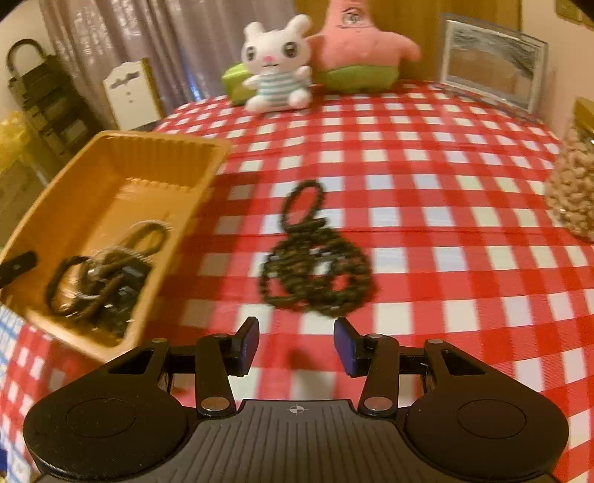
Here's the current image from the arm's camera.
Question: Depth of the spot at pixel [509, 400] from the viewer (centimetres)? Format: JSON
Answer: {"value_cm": 4.7}

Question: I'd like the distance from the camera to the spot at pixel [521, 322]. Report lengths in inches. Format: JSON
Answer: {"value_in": 6.4}

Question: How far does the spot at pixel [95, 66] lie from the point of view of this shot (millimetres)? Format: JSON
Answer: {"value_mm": 1156}

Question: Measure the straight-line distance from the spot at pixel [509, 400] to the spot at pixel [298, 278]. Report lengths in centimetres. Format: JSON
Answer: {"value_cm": 18.8}

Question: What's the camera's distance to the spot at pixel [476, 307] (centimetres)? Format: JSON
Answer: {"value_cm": 18.1}

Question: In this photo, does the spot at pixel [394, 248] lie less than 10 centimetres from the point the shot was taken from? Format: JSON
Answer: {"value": false}

